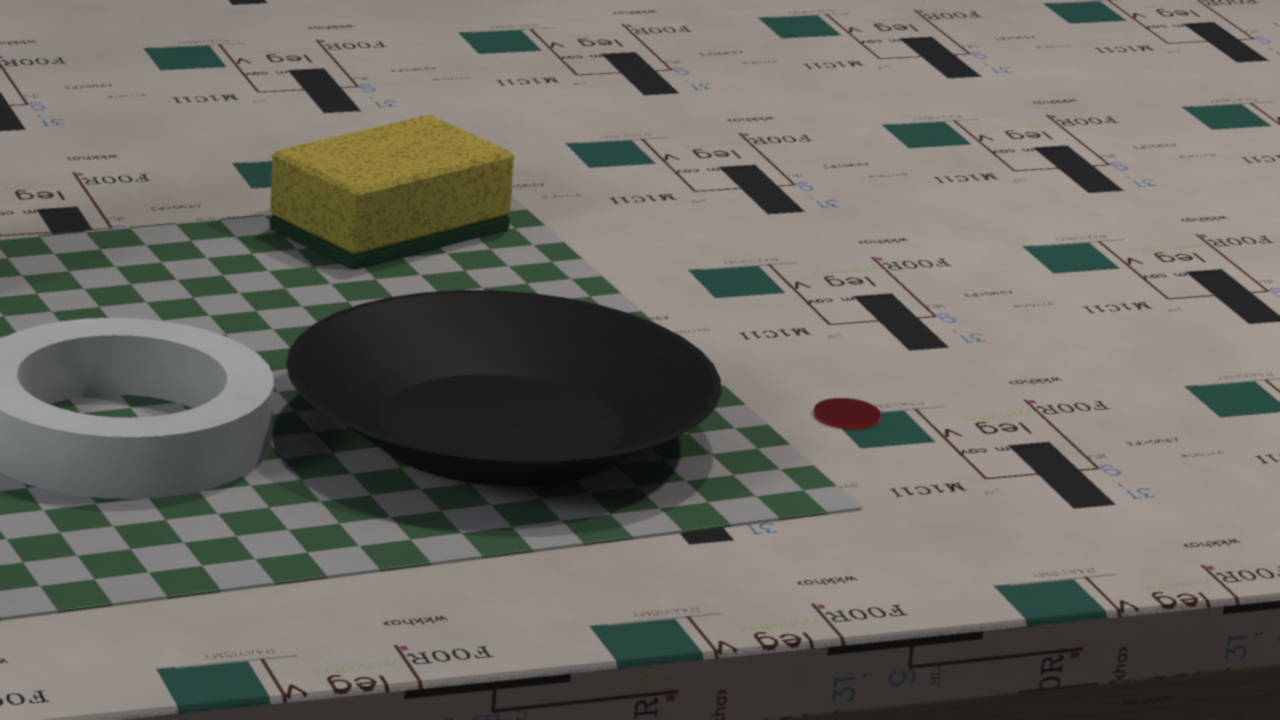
Question: What's the camera's distance to the plate at (x=503, y=383)? (Unit: feet)
Answer: 5.5ft.

Question: What's the camera's distance to the surface at (x=162, y=441)? (Unit: feet)
Answer: 5.2ft.

Question: What's the camera's distance to the surface at (x=522, y=363)? (Unit: feet)
Answer: 5.6ft.

Question: What's the camera's distance to the coin at (x=847, y=413)? (Unit: feet)
Answer: 5.5ft.

Question: What's the camera's distance to the sponge at (x=391, y=191)? (Unit: feet)
Answer: 5.9ft.

Question: What's the camera's distance to the surface at (x=158, y=366)? (Unit: feet)
Answer: 5.4ft.

